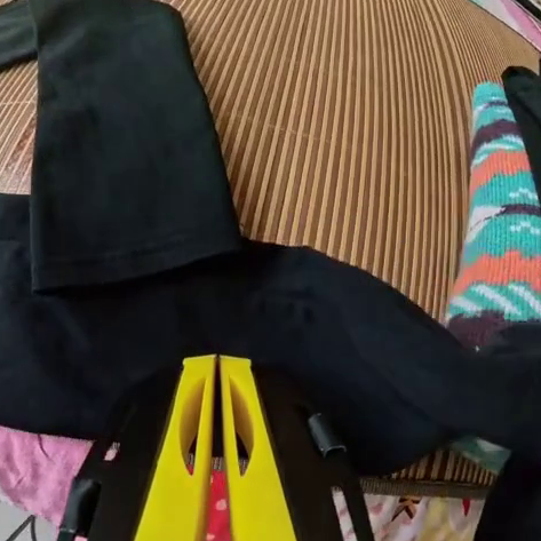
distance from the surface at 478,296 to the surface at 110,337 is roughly 21.3 centimetres
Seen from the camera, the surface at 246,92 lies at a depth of 23.2 centimetres.
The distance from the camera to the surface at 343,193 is 22.1 centimetres.
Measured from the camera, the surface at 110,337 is 14.8 centimetres away.
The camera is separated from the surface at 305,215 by 20.9 centimetres.
